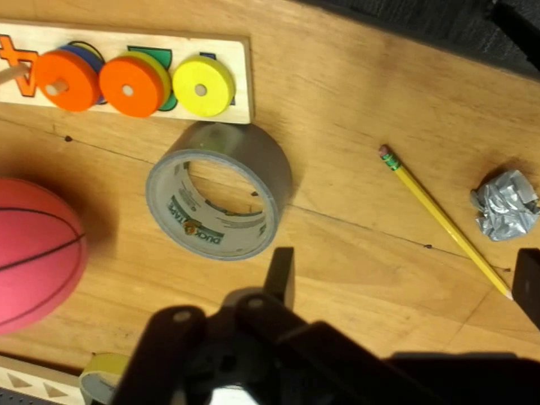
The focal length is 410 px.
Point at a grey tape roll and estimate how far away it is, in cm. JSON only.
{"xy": [219, 191], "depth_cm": 32.5}
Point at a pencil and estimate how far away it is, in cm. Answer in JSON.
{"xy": [444, 219], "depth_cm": 30.6}
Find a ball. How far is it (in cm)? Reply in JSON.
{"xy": [19, 256], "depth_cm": 27.0}
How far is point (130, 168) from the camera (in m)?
0.323
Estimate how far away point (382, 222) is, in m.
0.323
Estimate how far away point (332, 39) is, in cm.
24.5
